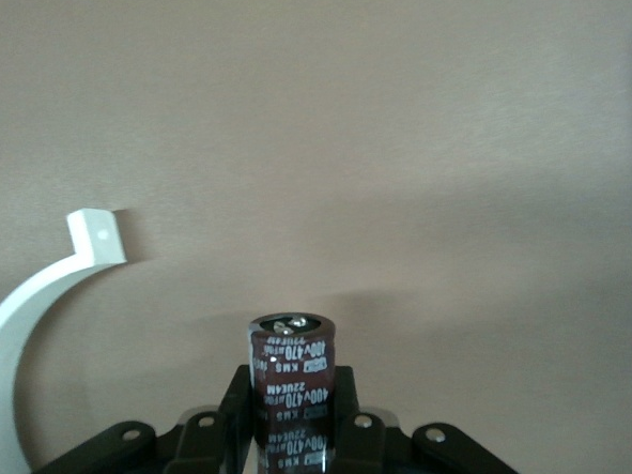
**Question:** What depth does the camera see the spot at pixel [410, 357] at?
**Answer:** 20.0 centimetres

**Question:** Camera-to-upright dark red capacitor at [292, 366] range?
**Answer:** 12.7 centimetres

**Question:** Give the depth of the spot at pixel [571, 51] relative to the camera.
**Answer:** 19.1 centimetres

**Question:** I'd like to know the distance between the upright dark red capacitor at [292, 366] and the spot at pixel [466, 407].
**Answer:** 11.9 centimetres

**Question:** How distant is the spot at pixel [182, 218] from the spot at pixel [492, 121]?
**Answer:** 15.3 centimetres

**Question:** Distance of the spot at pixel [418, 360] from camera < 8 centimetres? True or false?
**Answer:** false

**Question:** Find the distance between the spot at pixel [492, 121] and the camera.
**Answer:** 19.3 centimetres

